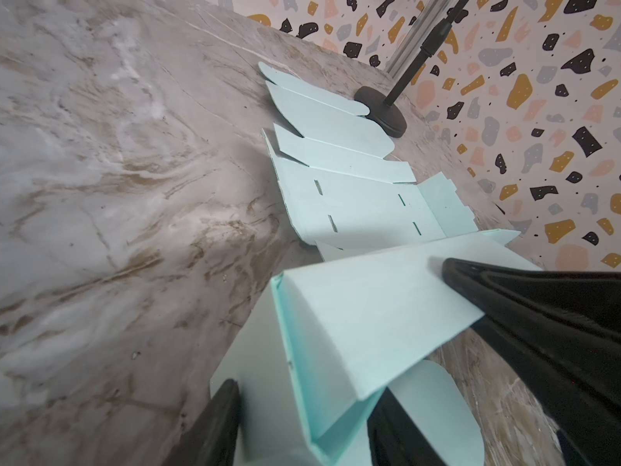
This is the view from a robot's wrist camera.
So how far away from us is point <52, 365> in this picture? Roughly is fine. 4in.
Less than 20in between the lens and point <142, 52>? Yep
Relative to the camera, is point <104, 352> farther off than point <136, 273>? Nope
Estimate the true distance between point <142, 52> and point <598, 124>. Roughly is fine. Just about 30in.
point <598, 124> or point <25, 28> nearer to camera Closer: point <25, 28>
